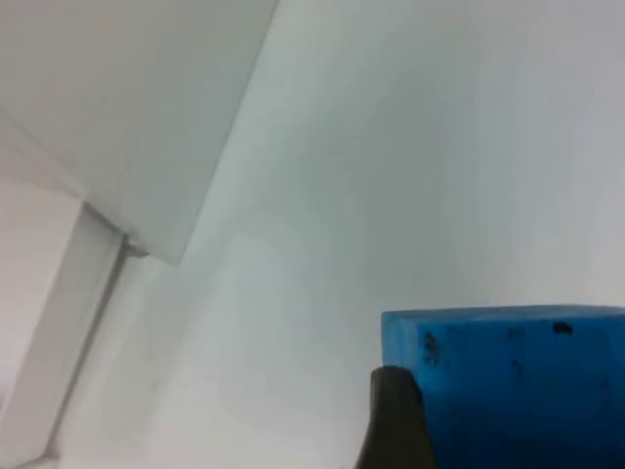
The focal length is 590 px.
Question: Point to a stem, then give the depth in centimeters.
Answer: I can't tell, because I don't see any stem.

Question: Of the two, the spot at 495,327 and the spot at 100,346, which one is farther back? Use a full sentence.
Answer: Of the spot at 495,327 and the spot at 100,346, the one with the larger depth is the spot at 100,346.

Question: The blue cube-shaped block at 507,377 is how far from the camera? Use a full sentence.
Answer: In this image, the depth of the blue cube-shaped block at 507,377 is roughly 10.4 cm.

